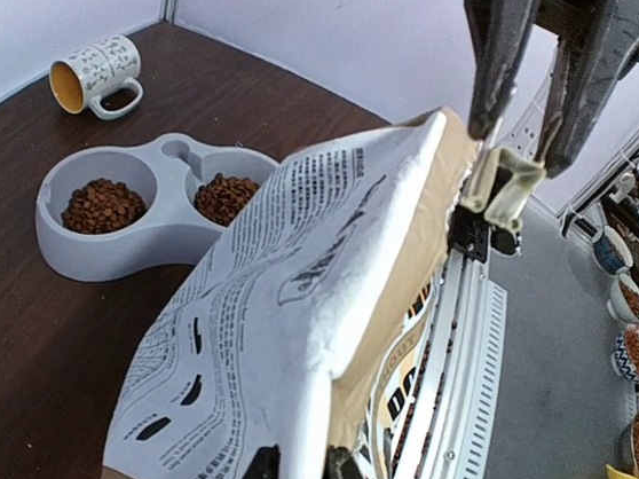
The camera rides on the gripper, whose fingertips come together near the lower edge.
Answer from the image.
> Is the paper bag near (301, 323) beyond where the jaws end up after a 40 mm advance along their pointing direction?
no
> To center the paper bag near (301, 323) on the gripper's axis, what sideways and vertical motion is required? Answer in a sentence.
Slide 0 mm left and 30 mm up.
